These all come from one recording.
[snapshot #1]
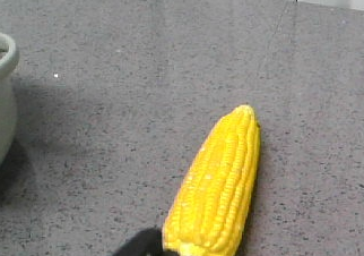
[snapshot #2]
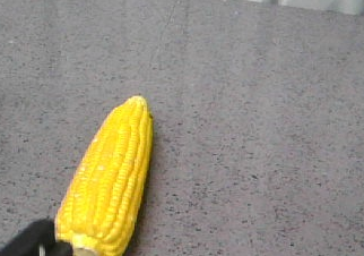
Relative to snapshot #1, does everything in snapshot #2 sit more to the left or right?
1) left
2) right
1
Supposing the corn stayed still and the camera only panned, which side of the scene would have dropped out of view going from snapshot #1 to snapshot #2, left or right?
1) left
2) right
1
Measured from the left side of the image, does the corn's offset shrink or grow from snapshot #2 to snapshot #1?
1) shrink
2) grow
2
